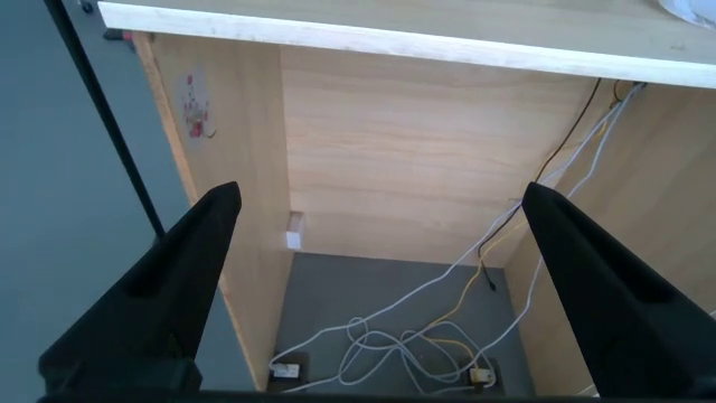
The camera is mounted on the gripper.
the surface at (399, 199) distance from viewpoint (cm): 112.1
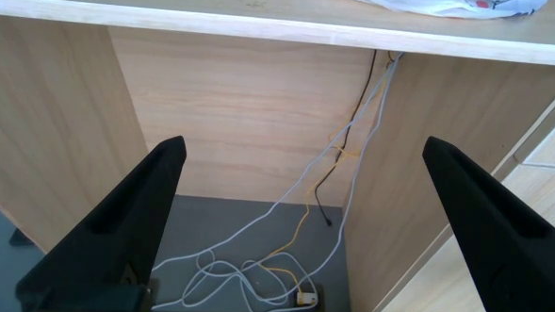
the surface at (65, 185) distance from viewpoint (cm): 73.4
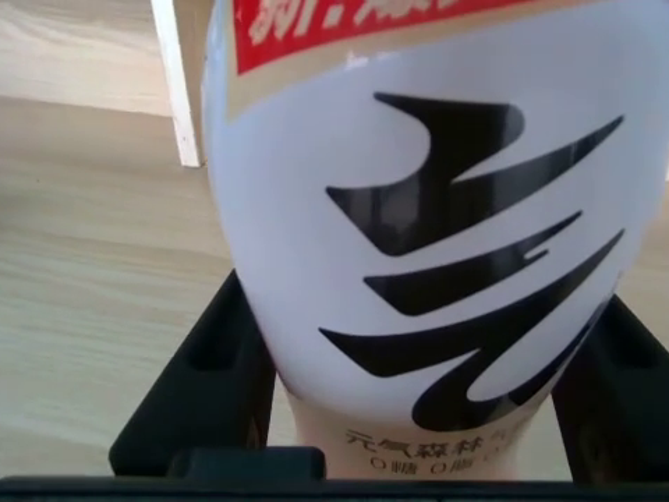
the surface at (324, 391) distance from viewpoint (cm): 8.0
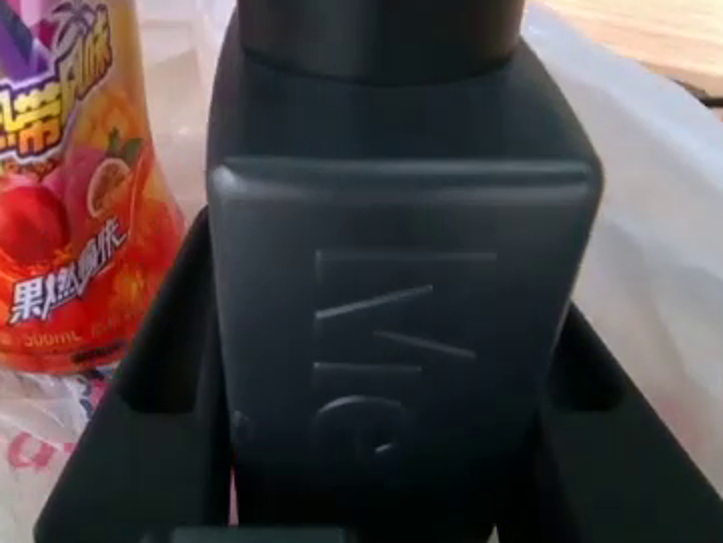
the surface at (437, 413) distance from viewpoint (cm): 7.5
